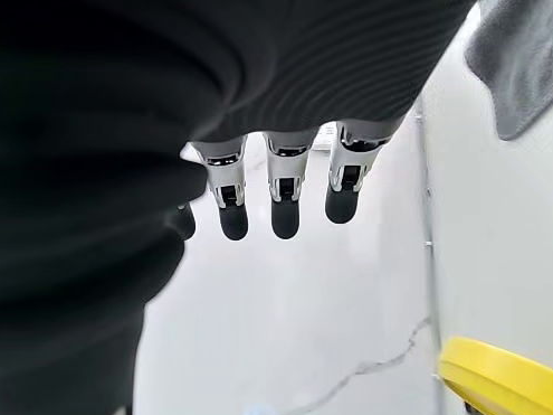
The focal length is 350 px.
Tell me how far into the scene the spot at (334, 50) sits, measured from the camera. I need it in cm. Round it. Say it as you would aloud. seven centimetres
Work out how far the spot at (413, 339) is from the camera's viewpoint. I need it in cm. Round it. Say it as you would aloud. fifty-seven centimetres
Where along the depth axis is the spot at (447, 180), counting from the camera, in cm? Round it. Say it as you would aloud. fifty-nine centimetres
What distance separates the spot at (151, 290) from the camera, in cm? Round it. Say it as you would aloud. seven centimetres
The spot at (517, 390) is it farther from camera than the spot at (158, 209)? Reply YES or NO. YES
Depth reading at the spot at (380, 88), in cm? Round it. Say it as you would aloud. nine centimetres
